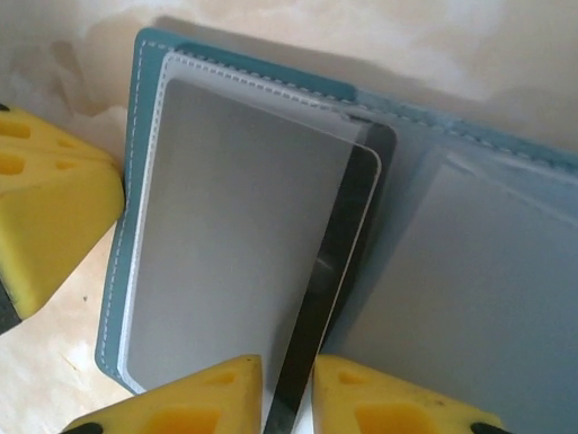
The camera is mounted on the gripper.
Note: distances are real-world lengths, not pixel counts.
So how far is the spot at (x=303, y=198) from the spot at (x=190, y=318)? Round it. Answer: Looks like 5 cm.
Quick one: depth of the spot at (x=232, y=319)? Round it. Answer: I'd estimate 11 cm.
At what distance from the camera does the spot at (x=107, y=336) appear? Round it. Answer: Close to 13 cm.
